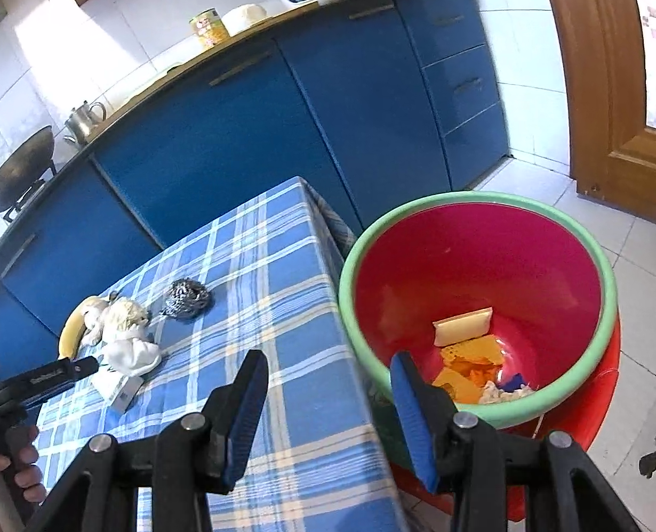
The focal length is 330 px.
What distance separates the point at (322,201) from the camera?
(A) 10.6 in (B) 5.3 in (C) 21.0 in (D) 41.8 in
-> (C)
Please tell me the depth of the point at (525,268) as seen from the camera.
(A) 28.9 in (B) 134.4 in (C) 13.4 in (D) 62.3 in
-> (C)
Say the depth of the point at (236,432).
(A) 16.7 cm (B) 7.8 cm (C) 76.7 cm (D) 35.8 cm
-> (B)
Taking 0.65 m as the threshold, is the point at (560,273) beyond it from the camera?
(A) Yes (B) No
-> (B)
